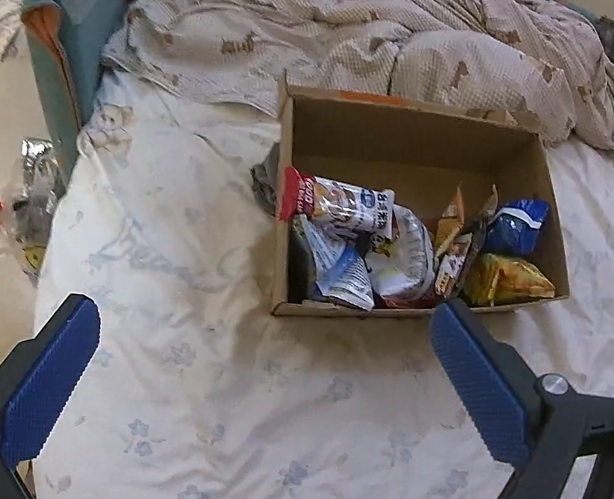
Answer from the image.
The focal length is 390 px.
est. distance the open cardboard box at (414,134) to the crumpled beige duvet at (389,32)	37 cm
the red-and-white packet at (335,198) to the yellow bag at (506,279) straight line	19 cm
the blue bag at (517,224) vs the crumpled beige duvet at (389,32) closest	The blue bag
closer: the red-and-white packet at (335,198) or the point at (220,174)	The red-and-white packet at (335,198)
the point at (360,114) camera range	35 cm
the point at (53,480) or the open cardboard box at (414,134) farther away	The open cardboard box at (414,134)
